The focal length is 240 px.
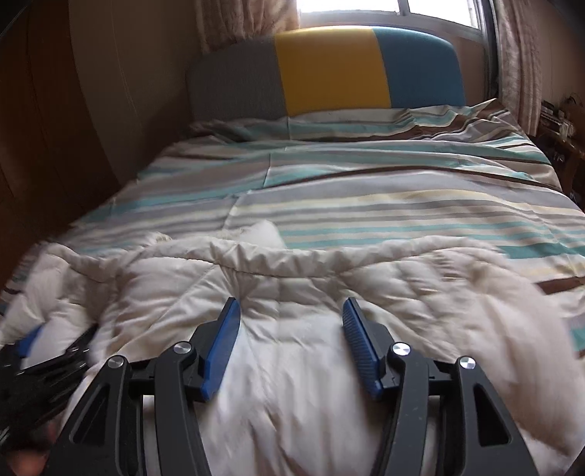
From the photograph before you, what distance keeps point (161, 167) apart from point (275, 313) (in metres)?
0.649

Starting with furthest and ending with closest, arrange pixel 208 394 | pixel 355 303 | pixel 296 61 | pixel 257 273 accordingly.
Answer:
pixel 296 61 > pixel 257 273 > pixel 355 303 > pixel 208 394

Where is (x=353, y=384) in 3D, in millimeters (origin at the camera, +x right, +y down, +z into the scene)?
(23, 55, 75)

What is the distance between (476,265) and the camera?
0.110 m

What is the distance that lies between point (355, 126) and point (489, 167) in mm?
460

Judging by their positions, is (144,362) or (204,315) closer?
(144,362)

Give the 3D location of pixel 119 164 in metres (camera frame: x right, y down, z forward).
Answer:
(-1.210, -0.524, 1.293)

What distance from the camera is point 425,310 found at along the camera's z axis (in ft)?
0.333

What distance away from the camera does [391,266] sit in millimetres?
123

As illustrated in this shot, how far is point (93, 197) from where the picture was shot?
1150 mm

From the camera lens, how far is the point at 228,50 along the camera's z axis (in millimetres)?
667

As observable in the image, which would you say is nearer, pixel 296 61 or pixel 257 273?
pixel 257 273

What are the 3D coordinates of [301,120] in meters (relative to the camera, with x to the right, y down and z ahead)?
(0.029, -0.392, 0.732)

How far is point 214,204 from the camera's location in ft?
1.050

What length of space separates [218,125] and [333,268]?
0.808 meters

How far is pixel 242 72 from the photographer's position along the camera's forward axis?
707 millimetres

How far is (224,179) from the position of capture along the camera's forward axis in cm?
48.2

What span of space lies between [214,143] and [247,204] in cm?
50.5

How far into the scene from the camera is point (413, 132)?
64.3 centimetres

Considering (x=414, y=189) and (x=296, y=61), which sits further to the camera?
(x=296, y=61)

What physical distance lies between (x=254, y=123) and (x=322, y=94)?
25.7 cm

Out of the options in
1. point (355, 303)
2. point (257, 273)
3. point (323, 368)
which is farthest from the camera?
point (257, 273)

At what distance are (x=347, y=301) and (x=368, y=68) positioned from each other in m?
0.876
